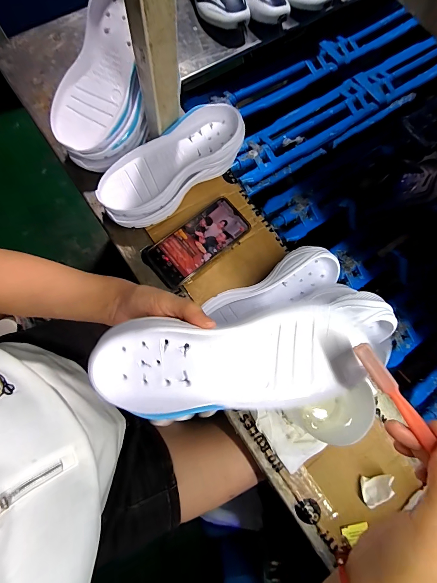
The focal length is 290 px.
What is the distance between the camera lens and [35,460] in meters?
0.232

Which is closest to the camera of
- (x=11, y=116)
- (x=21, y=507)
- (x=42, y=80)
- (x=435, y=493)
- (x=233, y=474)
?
(x=435, y=493)

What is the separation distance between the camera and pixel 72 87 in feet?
1.388

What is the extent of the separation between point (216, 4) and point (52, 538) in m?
0.797

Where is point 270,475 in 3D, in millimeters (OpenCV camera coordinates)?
(75, 264, 412)

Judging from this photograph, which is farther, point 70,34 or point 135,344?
point 70,34

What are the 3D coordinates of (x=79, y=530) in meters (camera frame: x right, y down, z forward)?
(-0.110, 0.189, 0.226)

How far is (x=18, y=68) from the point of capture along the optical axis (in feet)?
1.714

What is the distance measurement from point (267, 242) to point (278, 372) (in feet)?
0.892

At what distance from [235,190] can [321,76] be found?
0.387m

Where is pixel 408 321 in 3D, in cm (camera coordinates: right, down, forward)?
(34.4, 5.5, 51.7)

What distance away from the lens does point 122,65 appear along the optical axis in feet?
1.378

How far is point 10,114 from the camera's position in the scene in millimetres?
1321

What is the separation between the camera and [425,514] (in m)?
0.178

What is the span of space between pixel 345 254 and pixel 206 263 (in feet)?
0.885

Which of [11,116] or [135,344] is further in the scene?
[11,116]

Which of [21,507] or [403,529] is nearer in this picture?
[403,529]

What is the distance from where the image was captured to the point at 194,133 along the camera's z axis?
17.21 inches

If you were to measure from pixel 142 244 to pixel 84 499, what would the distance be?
336 mm

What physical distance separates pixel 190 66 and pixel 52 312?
1.698 feet

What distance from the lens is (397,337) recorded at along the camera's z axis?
50.9cm

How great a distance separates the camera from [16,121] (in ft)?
4.368

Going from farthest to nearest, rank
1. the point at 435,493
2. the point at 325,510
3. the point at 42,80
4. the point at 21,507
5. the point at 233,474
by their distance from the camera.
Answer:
the point at 42,80 > the point at 233,474 > the point at 325,510 > the point at 21,507 > the point at 435,493
